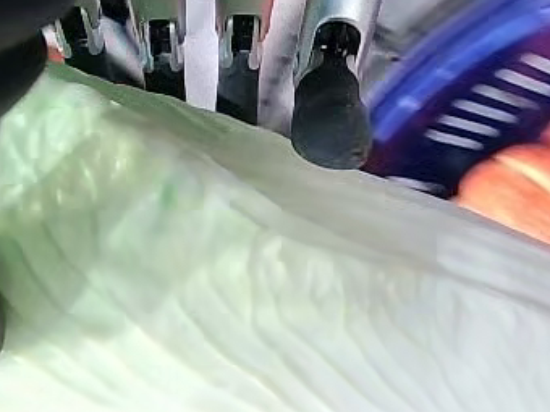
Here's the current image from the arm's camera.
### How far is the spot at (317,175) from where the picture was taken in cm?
About 12.7 centimeters.

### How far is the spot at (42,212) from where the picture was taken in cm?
About 9.3 centimeters.

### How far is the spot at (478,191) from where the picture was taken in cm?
About 36.8 centimeters.

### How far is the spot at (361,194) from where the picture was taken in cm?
About 13.6 centimeters.

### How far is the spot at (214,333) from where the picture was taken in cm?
About 11.6 centimeters.

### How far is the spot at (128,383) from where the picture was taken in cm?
About 10.9 centimeters.

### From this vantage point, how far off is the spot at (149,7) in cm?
About 12.4 centimeters.

